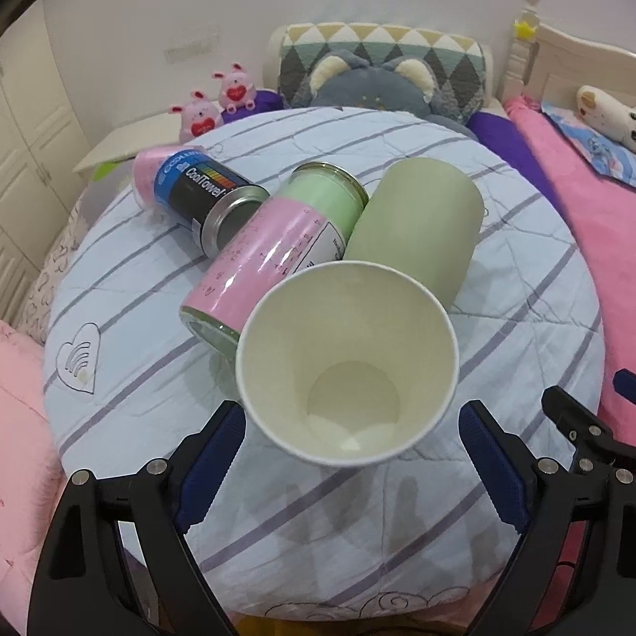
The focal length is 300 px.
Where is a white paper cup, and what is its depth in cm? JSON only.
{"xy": [350, 358], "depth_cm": 15.4}
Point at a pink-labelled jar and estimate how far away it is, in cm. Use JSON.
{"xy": [303, 226], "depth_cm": 15.8}
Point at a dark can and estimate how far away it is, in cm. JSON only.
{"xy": [211, 199], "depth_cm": 17.5}
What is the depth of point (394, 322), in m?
0.124
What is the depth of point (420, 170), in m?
0.163
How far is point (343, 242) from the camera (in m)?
0.176
